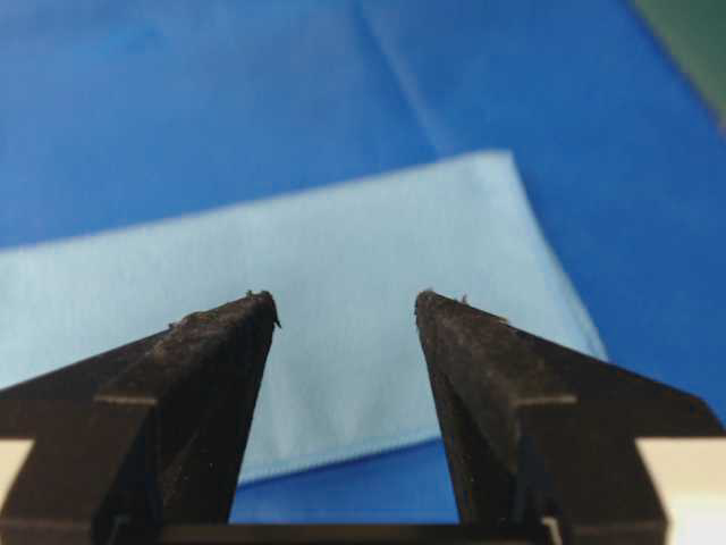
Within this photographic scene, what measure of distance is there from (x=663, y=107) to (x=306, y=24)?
22.4 centimetres

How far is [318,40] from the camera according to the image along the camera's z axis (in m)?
0.462

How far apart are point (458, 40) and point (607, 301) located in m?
0.201

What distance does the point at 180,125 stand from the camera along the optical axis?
0.422m

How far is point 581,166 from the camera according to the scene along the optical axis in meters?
0.409

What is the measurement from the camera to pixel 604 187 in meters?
0.401

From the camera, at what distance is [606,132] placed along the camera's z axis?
0.424 m

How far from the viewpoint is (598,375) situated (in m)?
0.097

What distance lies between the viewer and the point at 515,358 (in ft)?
0.345

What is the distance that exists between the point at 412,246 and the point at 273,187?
83 millimetres

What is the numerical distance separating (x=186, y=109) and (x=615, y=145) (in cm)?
24.7

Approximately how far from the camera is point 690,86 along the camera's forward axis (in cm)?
44.6

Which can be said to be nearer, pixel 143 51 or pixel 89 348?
pixel 89 348

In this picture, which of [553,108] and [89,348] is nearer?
[89,348]

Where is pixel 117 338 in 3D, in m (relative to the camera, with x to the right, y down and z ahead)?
(-0.111, 0.026, 0.341)

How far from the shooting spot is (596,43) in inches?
18.37

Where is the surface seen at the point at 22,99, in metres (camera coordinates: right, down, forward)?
(-0.196, -0.107, 0.430)

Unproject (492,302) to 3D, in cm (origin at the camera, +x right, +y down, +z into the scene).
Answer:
(6.5, 0.9, 35.9)

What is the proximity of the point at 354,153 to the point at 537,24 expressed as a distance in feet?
0.537

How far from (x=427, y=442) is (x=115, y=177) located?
220 millimetres
